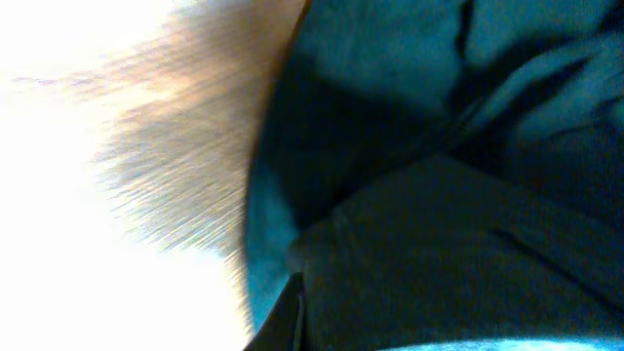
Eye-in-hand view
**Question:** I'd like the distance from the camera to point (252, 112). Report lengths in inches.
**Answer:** Somewhere near 5.9in.

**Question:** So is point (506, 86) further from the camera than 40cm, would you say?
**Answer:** nope

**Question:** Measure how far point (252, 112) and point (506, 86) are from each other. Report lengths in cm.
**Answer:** 16.3cm or so.

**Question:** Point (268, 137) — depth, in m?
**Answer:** Estimated at 0.152m.

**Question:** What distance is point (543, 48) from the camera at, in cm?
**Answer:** Close to 19.6cm.

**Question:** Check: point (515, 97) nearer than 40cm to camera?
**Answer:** yep

